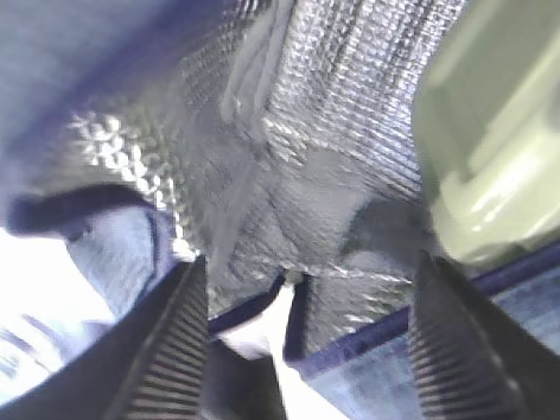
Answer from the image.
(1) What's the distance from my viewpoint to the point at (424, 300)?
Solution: ~0.11 m
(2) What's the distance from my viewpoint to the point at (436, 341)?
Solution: ~0.10 m
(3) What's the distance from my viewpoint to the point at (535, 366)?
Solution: ~0.08 m
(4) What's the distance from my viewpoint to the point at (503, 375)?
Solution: ~0.08 m
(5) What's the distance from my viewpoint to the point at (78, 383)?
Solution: ~0.08 m
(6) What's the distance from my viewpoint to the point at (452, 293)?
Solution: ~0.10 m
